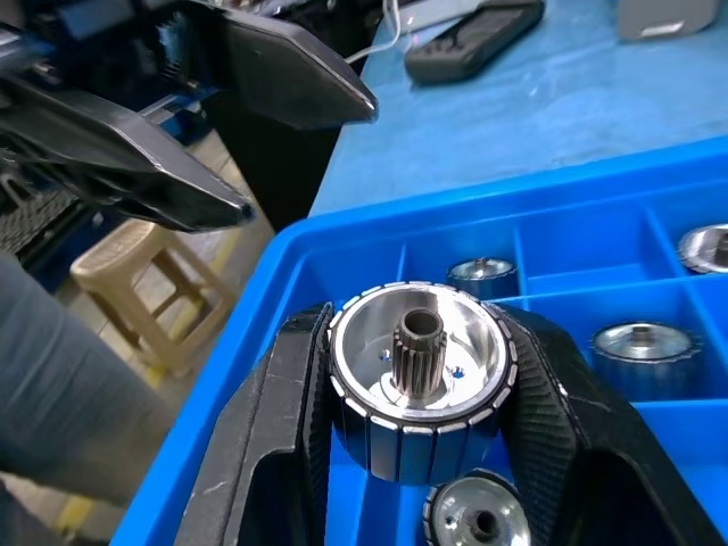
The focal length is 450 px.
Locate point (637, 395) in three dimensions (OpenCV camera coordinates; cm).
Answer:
(9.2, 3.9, 15.2)

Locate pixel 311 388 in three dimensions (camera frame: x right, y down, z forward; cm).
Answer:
(-0.8, 1.7, 7.1)

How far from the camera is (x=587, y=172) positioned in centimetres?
18.8

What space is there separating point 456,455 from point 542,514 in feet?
0.049

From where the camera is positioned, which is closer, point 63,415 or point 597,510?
point 597,510

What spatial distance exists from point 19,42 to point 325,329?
97mm

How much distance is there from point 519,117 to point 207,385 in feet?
1.079

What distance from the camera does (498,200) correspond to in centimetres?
19.9

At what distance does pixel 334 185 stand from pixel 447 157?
99 mm

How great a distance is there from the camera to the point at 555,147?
1.059 feet

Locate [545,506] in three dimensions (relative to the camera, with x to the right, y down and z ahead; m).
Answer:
(0.027, 0.034, 0.067)

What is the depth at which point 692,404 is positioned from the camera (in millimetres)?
129

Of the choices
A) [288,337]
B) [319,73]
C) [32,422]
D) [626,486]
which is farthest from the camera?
[32,422]

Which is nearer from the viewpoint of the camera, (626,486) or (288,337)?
(626,486)

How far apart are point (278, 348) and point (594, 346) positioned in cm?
12.9

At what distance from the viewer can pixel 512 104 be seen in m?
0.398

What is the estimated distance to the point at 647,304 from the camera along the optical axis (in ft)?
0.534

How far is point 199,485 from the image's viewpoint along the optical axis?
5.8 cm

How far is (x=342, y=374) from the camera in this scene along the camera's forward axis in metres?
0.077

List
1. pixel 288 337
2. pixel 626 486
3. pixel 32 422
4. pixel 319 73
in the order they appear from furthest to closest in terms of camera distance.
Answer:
pixel 32 422
pixel 319 73
pixel 288 337
pixel 626 486

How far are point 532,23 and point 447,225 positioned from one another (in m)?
0.459

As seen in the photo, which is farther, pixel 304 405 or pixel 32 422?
pixel 32 422

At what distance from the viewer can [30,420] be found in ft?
1.381
